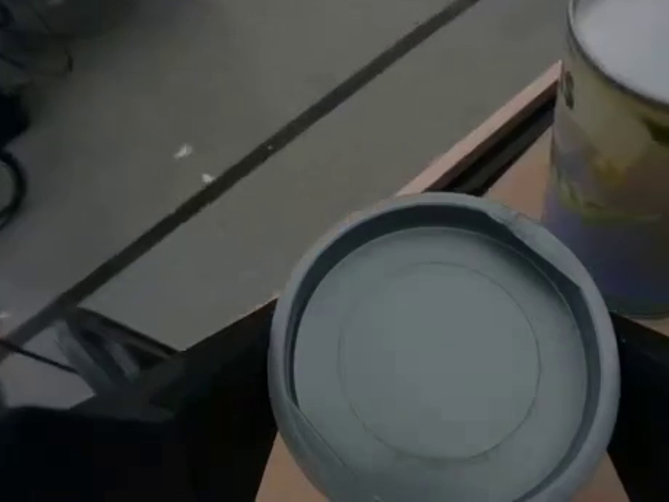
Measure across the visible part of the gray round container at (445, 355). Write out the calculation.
Physical size ≈ 6.2 cm
Opposite edges: (270, 349), (615, 345)
Size in the image = √((615 - 270)² + (349 - 345)²) = 345 px
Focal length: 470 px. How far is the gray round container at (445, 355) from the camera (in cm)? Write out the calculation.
Distance = focal length × physical size / size in the image = 470 × 6.2 / 345 = 8.4 cm
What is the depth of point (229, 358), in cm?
7.4
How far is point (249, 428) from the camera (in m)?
0.080
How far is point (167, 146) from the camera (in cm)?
161.9
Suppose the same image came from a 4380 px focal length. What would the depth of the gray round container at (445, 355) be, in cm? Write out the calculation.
Distance = focal length × physical size / size in the image = 4380 × 6.2 / 345 = 78.7 cm
